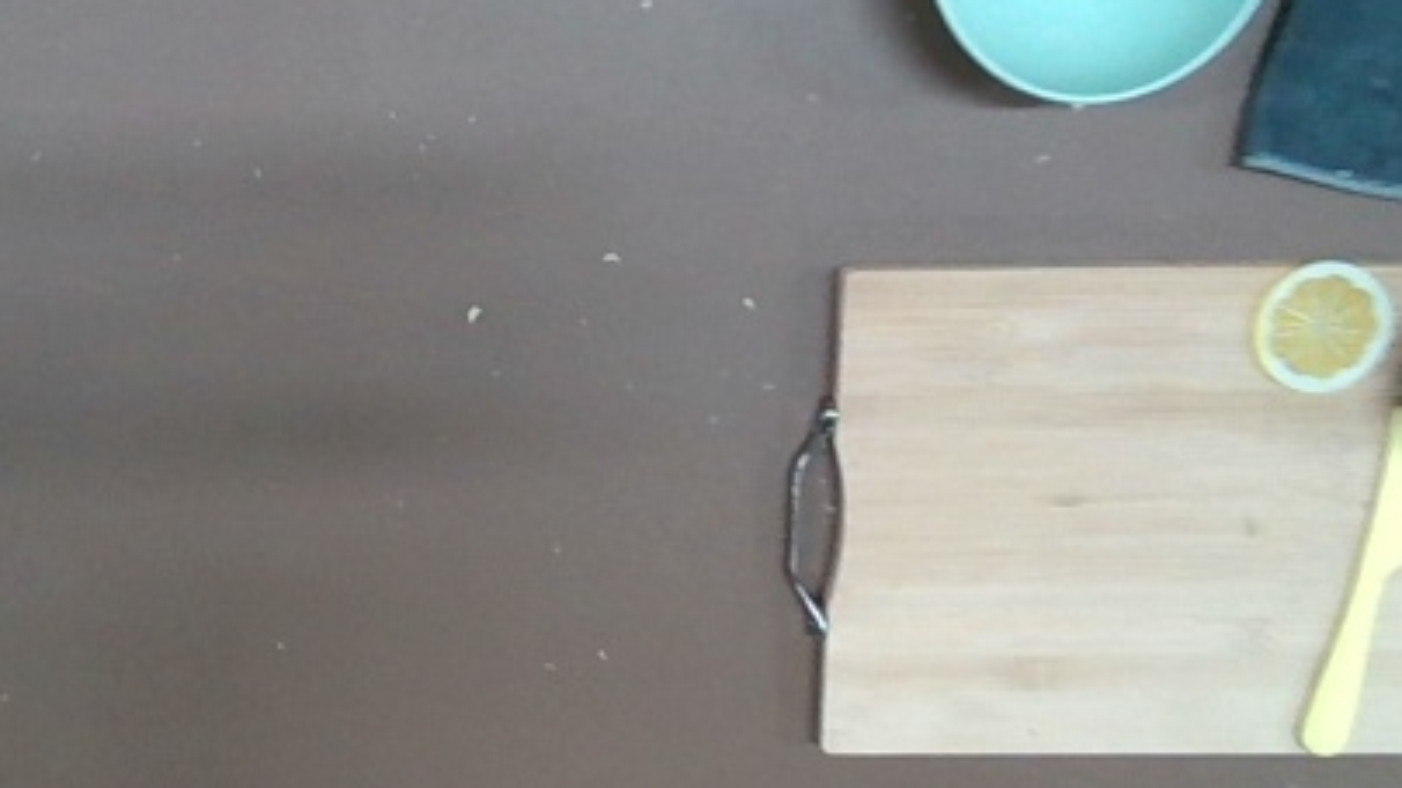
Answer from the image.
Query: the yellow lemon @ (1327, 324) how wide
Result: 2.4 inches
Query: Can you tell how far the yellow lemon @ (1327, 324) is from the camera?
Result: 22.7 inches
